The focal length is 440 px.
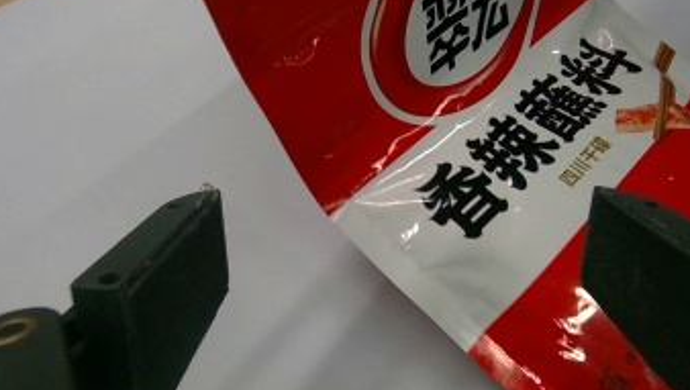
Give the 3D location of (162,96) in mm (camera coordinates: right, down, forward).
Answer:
(-101, -54, 246)

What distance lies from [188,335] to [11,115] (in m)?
0.239

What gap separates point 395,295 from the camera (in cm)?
16.5

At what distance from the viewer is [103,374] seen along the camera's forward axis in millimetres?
66

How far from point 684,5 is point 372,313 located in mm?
267

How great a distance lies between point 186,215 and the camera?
0.272 ft

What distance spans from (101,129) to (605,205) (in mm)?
235

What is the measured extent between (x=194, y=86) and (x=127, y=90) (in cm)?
3.9

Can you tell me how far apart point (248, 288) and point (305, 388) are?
0.044m

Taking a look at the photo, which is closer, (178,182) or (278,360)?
(278,360)

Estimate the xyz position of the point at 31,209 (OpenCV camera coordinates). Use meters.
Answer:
(-0.143, 0.006, 0.206)

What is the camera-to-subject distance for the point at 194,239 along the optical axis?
0.268 ft

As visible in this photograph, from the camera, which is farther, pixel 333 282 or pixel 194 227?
pixel 333 282

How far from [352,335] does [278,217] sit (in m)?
0.061

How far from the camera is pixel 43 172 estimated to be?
0.219 metres

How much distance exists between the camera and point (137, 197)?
20.5 cm

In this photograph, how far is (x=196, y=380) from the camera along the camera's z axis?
0.153m

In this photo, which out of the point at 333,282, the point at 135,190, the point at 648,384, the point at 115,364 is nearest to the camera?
the point at 115,364

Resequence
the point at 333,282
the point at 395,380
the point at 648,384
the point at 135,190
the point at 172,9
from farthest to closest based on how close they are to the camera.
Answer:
the point at 172,9 > the point at 135,190 > the point at 333,282 > the point at 395,380 > the point at 648,384

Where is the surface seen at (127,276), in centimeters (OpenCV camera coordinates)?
(-3.1, 1.2, 6.4)

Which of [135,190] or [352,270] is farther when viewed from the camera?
[135,190]

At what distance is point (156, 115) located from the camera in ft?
0.779

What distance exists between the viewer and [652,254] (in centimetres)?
8.0
